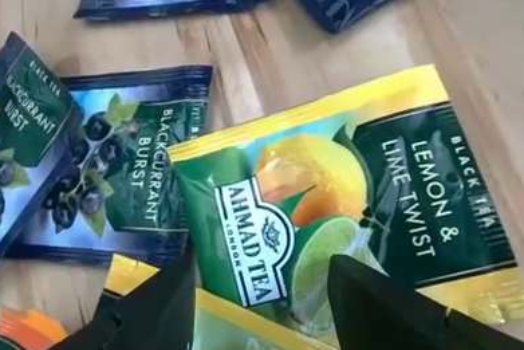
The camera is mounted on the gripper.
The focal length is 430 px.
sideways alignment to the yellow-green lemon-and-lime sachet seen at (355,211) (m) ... right by 0.019
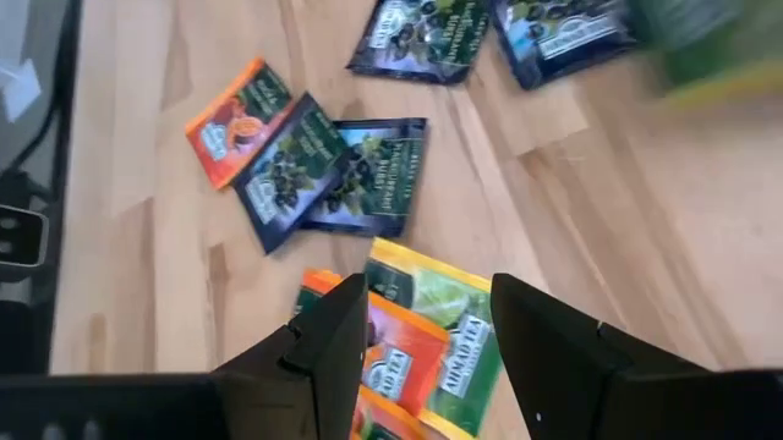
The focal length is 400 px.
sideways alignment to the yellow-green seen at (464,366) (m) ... right by 0.016
